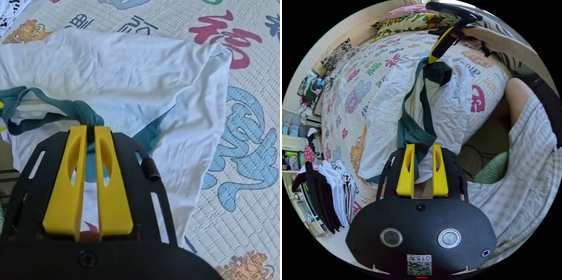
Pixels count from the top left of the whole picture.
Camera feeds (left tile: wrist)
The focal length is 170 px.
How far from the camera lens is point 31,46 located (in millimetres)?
273

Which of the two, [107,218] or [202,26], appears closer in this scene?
[107,218]

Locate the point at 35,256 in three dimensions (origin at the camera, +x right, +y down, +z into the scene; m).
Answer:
(-0.031, 0.039, 0.039)

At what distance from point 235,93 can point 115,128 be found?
17.7 cm

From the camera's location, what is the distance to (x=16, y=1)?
0.966 ft

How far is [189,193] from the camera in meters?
0.21

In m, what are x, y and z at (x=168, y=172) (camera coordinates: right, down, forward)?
(0.038, 0.041, 0.217)

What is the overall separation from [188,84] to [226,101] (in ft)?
0.19

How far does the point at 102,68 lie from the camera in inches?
9.66

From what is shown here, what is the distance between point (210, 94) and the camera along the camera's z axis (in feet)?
0.72

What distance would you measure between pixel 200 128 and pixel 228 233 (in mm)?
146

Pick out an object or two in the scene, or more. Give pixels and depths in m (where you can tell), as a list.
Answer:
- bunched teal hem (66, 108)
- t-shirt (114, 73): 0.241 m
- quilt (279, 79)

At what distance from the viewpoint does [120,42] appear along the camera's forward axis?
0.24 meters

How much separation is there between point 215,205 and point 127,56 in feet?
0.80

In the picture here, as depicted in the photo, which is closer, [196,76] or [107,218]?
[107,218]

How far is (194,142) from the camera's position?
0.712 feet

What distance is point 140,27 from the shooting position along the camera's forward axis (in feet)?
0.82
